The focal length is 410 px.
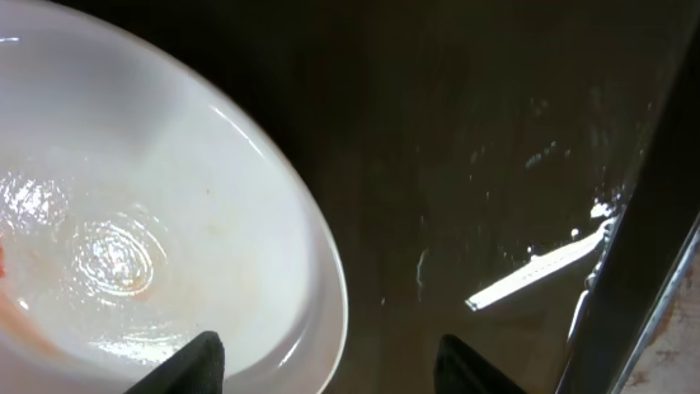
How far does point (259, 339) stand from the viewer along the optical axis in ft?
0.523

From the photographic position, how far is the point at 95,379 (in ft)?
0.574

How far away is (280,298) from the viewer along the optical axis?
5.83 inches

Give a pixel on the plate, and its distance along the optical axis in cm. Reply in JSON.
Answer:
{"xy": [114, 230], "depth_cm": 14.3}

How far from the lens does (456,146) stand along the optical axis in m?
0.126

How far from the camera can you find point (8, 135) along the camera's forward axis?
128mm

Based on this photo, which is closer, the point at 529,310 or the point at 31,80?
the point at 31,80

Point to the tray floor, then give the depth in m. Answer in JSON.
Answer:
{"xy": [496, 167], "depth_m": 0.128}

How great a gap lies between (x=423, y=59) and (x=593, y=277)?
9.6 centimetres

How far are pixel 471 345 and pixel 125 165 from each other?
5.67 inches

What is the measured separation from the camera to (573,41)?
0.363 feet

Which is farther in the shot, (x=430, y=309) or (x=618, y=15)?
(x=430, y=309)

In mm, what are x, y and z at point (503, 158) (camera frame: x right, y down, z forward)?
(46, -12, 127)

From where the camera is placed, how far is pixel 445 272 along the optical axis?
0.488 ft

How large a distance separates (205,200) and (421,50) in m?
0.081

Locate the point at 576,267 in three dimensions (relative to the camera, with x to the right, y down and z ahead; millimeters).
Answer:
(77, 24, 144)

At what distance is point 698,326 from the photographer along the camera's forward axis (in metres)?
0.154

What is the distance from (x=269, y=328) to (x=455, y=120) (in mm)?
101
